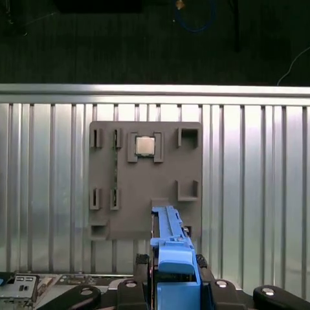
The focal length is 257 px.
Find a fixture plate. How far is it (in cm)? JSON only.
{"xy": [143, 187], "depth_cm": 46.8}
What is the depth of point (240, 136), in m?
0.481
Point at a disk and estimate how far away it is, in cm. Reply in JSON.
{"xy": [171, 248], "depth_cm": 13.1}
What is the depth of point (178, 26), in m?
1.301
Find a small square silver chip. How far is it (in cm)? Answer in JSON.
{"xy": [145, 145], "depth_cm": 45.7}
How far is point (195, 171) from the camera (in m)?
0.472
